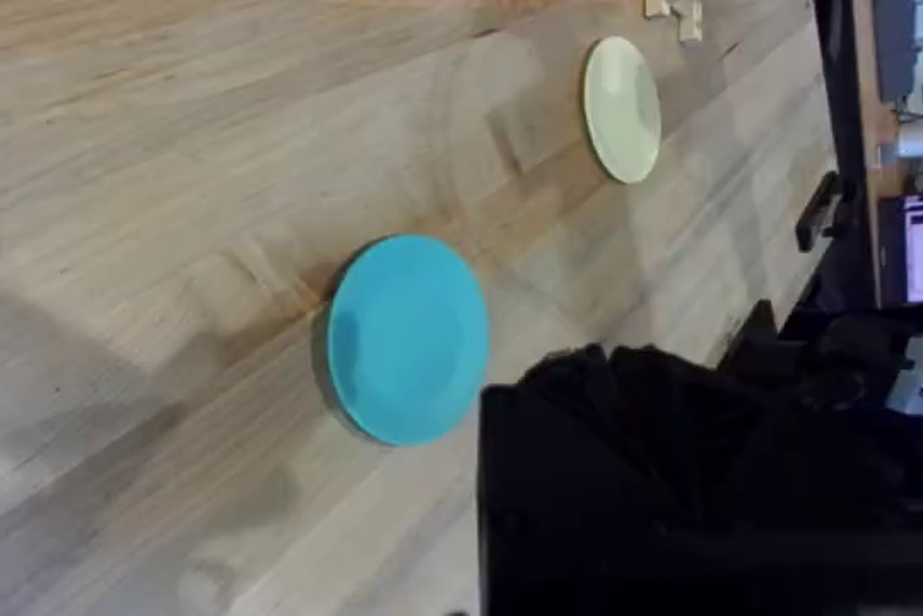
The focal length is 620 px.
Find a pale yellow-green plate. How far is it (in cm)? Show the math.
Pixel: (619, 86)
Edges: (623, 38), (623, 182)
Span in the image = 182 - 38 = 144 px
Physical span ≈ 11.6 cm
Distance = focal length * physical span / span in the image = 620 * 11.6 / 144 = 49.9 cm
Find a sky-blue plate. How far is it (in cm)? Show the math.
Pixel: (407, 343)
Edges: (407, 236), (407, 444)
Span in the image = 444 - 236 = 208 px
Physical span ≈ 11.3 cm
Distance = focal length * physical span / span in the image = 620 * 11.3 / 208 = 33.7 cm
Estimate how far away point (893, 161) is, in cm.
199.7
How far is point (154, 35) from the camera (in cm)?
25.4
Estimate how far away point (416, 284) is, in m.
0.35
